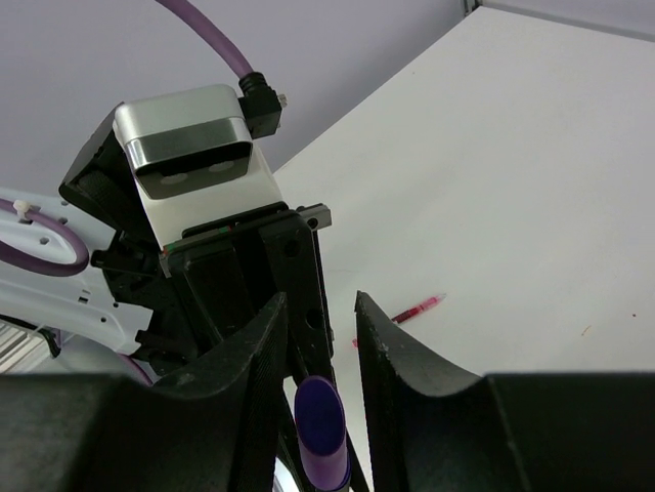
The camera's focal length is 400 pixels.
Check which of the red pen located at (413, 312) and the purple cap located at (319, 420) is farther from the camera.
the red pen
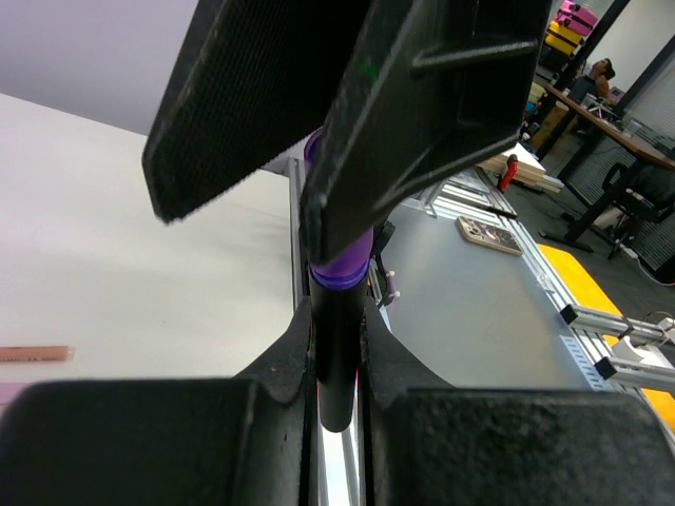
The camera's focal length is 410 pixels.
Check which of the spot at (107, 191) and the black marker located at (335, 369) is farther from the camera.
the spot at (107, 191)
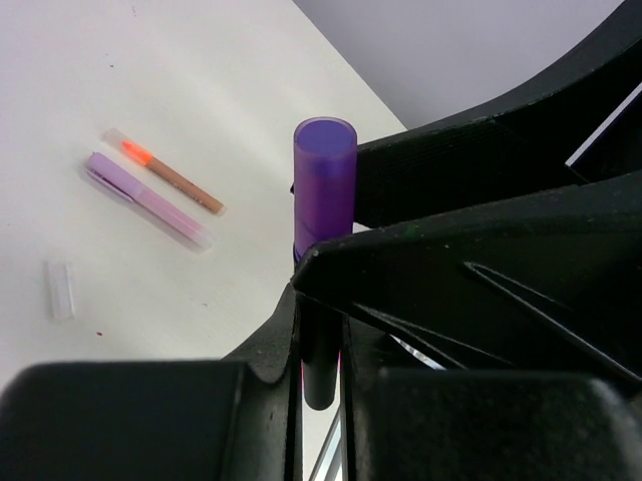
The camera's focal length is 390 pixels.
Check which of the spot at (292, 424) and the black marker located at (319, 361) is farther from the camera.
the black marker located at (319, 361)
